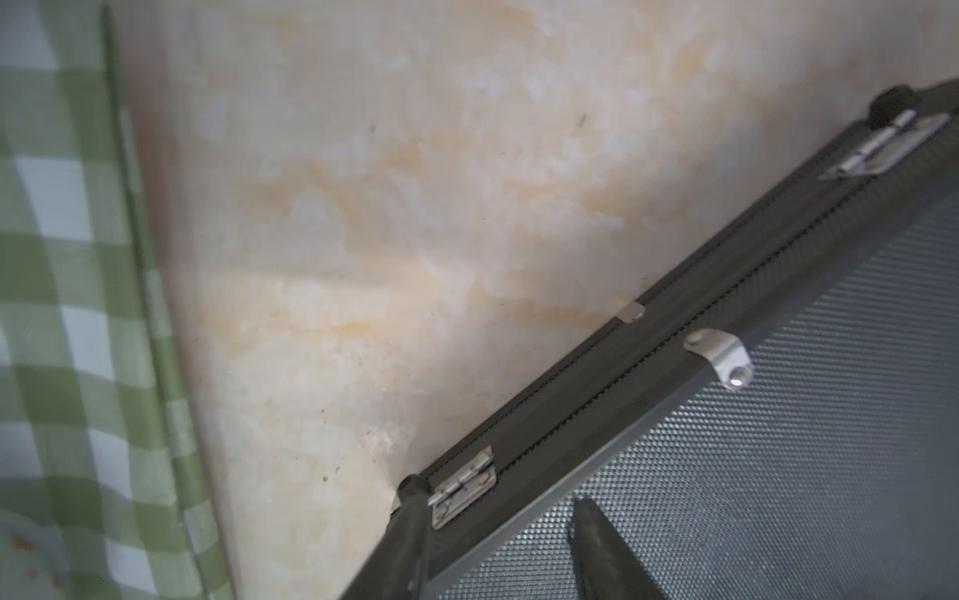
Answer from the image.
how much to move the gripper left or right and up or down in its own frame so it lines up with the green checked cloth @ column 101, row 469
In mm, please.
Left 147 millimetres, down 21 millimetres
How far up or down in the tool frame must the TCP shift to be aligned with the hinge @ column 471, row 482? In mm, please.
Down 30 millimetres
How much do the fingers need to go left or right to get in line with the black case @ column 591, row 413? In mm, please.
Right 38 millimetres
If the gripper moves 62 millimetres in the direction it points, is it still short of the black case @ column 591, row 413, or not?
Nope
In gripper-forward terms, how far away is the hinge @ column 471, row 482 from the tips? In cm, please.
Approx. 2.8 centimetres
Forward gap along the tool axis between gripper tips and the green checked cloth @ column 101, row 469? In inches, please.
Approx. 1.0 inches
